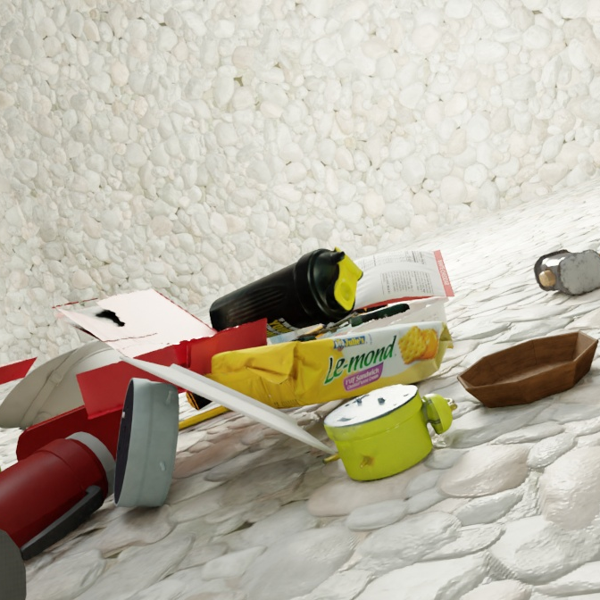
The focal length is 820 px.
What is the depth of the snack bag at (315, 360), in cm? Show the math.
Edge pixels: (209, 377), (451, 341)
Physical size across the line of sight ≈ 26.2 cm
Size in pixels = √((451 - 209)² + (377 - 341)²) = 245 px
Distance = focal length × physical size / size in pixels = 820 × 26.2 / 245 = 87.7 cm
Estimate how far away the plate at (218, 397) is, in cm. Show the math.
Edge pixels: (122, 355), (335, 450)
Physical size across the line of sight ≈ 20.8 cm
Size in pixels = √((335 - 122)² + (450 - 355)²) = 233 px
Distance = focal length × physical size / size in pixels = 820 × 20.8 / 233 = 73.2 cm
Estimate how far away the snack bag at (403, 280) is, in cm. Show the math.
Edge pixels: (356, 287), (447, 273)
Physical size across the line of sight ≈ 12.5 cm
Size in pixels = √((447 - 356)² + (287 - 273)²) = 92 px
Distance = focal length × physical size / size in pixels = 820 × 12.5 / 92 = 111.4 cm
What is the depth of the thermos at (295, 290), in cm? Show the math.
Edge pixels: (216, 330), (352, 260)
Physical size across the line of sight ≈ 19.9 cm
Size in pixels = √((352 - 216)² + (330 - 260)²) = 153 px
Distance = focal length × physical size / size in pixels = 820 × 19.9 / 153 = 106.7 cm
